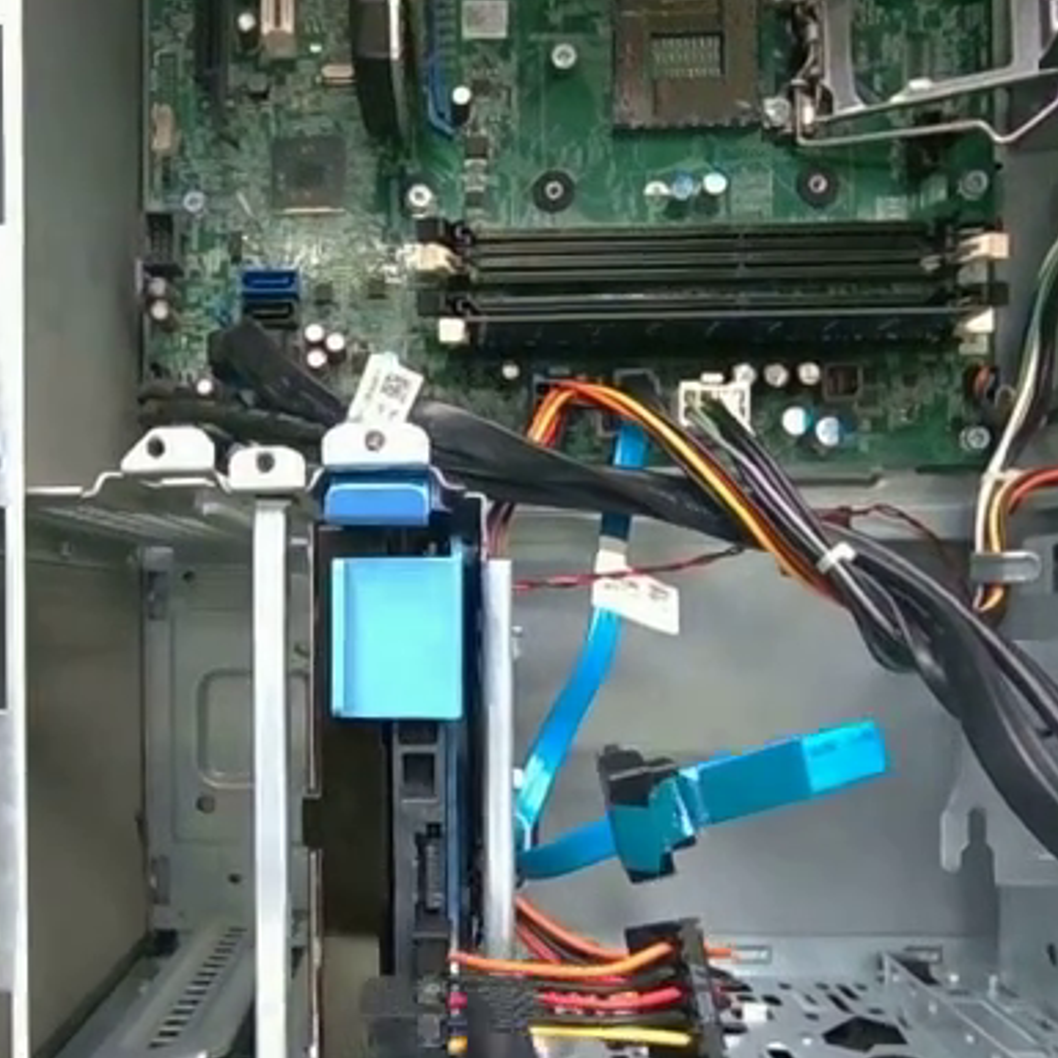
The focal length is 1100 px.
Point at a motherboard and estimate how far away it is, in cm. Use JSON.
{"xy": [504, 163], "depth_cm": 31.5}
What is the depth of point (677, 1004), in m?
0.186
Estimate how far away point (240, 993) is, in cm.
26.0
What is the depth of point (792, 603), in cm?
32.9
